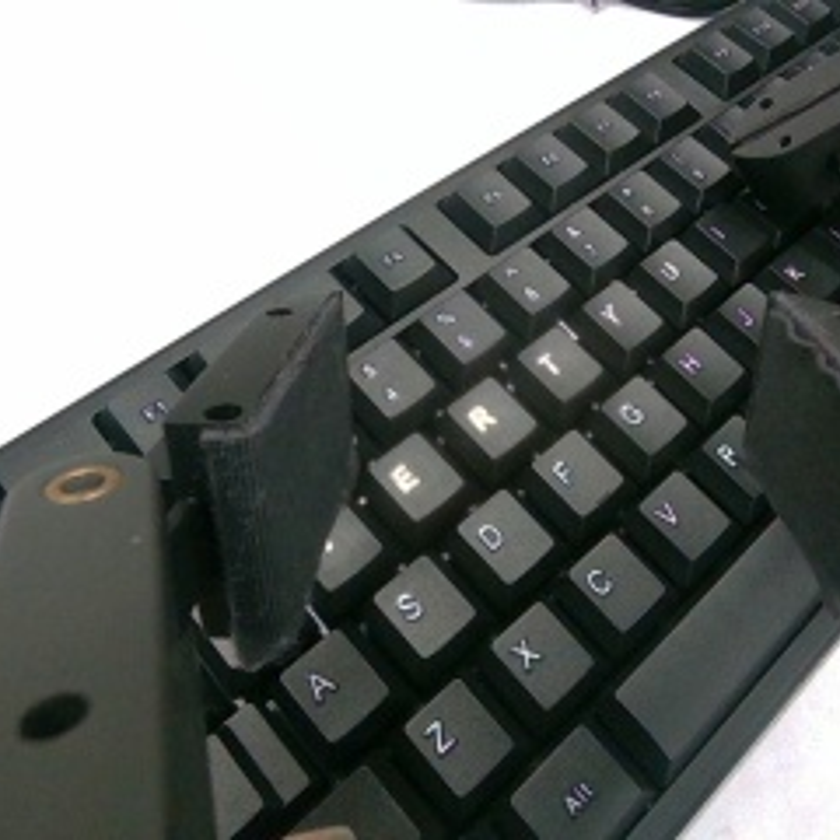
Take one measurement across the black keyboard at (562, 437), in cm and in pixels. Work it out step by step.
Actual span: about 13.0 cm
Opposite edges: (417, 198), (748, 743)
Apparent span = sqrt((748 - 417)^2 + (743 - 198)^2) = 638 px
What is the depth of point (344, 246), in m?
0.166
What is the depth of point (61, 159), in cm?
19.2
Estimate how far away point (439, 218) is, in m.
0.171
